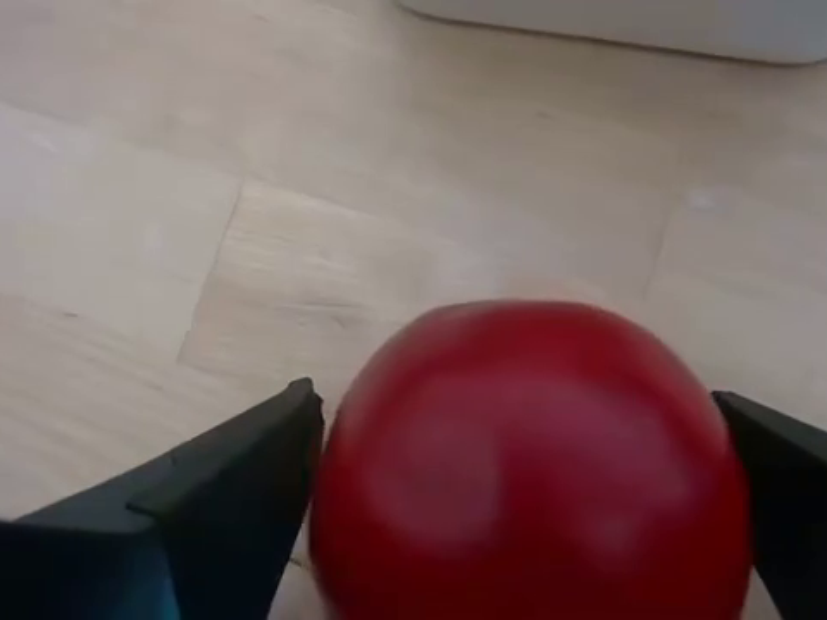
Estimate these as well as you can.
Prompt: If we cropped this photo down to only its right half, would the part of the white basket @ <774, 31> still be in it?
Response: Yes.

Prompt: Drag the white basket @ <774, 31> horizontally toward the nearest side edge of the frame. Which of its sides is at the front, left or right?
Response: Right.

